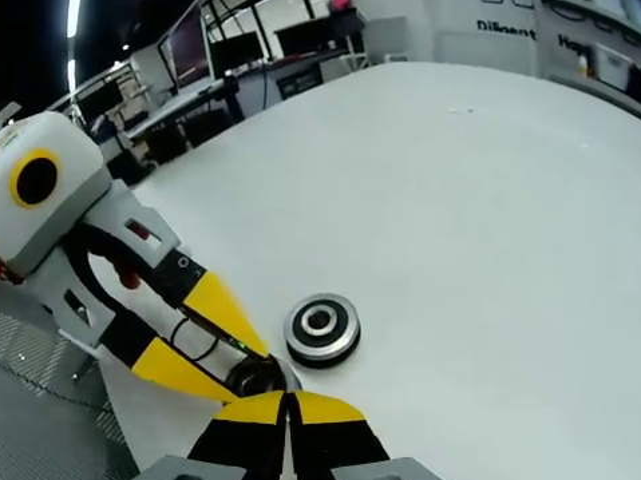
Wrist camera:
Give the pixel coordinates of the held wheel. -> (256, 376)
